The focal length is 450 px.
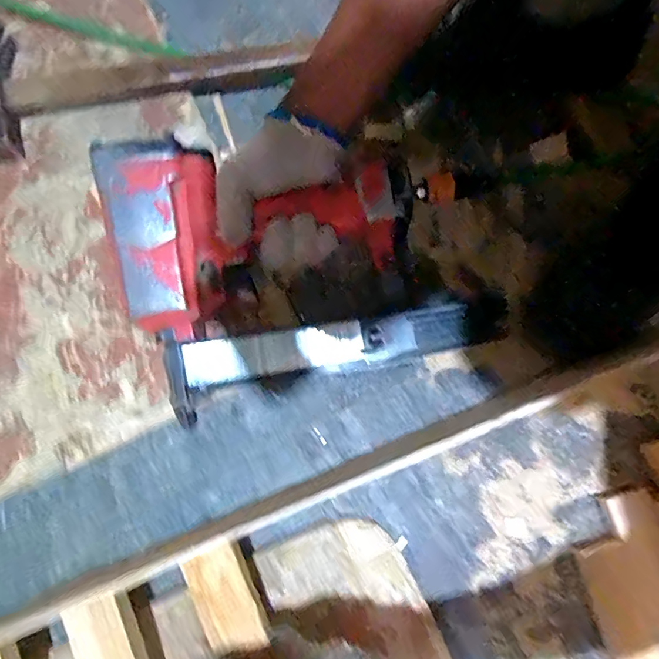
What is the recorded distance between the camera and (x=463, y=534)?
39.5cm

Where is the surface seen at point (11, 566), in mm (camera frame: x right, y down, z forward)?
(-269, 201, 385)

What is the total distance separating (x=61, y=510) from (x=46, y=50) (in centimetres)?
46.2

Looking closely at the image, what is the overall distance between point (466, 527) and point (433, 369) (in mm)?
140

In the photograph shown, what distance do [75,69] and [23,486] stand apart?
41.3cm

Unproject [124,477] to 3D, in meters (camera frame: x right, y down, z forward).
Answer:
(-0.181, 0.130, 0.401)

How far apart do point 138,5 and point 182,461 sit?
1.604 ft

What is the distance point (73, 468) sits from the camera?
0.40 metres

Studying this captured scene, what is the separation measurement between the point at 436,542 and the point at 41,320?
0.41 meters

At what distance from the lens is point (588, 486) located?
1.330 feet

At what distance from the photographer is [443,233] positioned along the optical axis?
1.489ft

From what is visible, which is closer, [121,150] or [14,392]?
[121,150]

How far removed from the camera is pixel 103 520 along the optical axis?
391mm

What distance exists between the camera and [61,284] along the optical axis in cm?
42.7

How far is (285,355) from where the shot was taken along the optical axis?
392 mm

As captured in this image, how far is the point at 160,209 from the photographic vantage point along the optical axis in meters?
0.35

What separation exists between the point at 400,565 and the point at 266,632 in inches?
4.94

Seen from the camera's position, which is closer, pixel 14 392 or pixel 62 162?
pixel 14 392

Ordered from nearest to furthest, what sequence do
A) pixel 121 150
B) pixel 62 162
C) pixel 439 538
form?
pixel 121 150 → pixel 439 538 → pixel 62 162

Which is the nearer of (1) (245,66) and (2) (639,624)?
(2) (639,624)

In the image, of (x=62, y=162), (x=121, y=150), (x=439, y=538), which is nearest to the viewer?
(x=121, y=150)

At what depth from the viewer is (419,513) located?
1.311 feet

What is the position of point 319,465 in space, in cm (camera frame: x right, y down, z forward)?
(-0.9, 12.1, 40.5)
